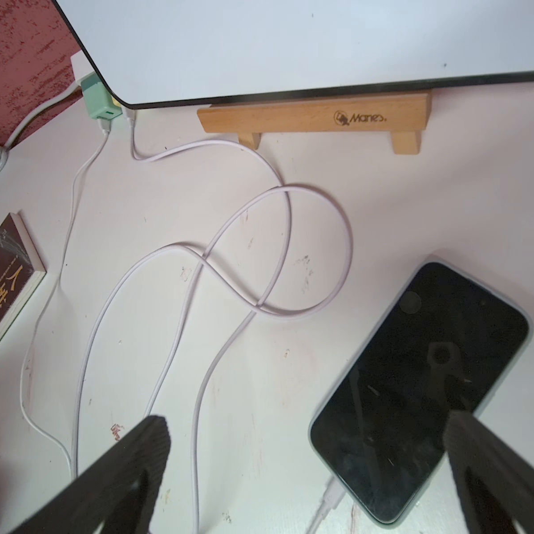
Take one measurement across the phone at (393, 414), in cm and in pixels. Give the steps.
True size ≈ 14.7 cm
Edges: (344, 484), (483, 287)
Size in pixels = √((483 − 344)² + (484 − 287)²) = 241 px
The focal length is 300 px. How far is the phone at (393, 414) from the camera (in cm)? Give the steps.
Distance = focal length × true size / size in pixels = 300 × 14.7 / 241 = 18.3 cm
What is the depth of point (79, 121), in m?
0.470
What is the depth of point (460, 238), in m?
0.212
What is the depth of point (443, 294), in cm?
19.7
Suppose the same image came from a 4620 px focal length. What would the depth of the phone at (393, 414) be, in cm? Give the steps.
Distance = focal length × true size / size in pixels = 4620 × 14.7 / 241 = 281.8 cm
